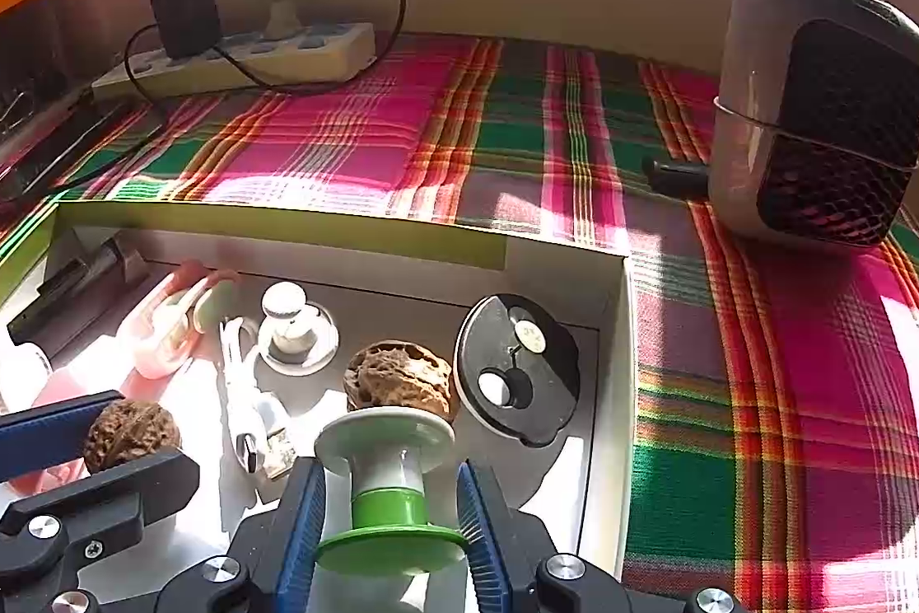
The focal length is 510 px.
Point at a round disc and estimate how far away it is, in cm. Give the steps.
Location: (410, 427)
Edges: (315, 442), (452, 438)
Span in the image = √((452 - 315)² + (442 - 438)²) = 137 px
Actual span ≈ 3.2 cm
Depth = focal length × actual span / span in the image = 510 × 3.2 / 137 = 11.9 cm
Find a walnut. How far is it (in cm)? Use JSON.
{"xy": [126, 431], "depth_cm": 12.6}
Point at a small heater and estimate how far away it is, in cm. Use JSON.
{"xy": [794, 178], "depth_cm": 15.0}
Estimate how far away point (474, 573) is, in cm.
9.4
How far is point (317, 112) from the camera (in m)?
0.29
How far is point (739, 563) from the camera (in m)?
0.11
